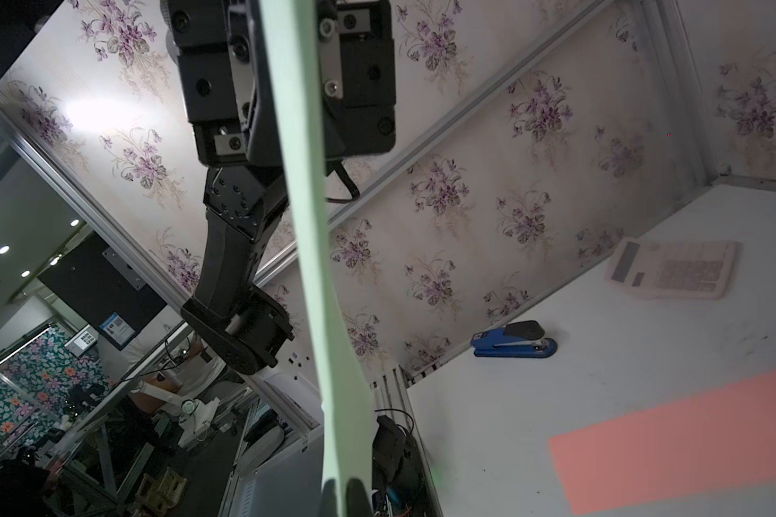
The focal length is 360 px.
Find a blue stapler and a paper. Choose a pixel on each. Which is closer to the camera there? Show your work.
Blue stapler: at (515, 340), depth ≈ 65.8 cm
Paper: at (756, 431), depth ≈ 39.2 cm
Comparison: 39.2 < 65.8
Answer: paper
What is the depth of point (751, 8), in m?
0.523
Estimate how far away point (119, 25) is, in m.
0.622
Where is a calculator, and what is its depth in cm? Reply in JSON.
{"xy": [674, 269], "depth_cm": 57.5}
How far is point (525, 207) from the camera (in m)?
0.764
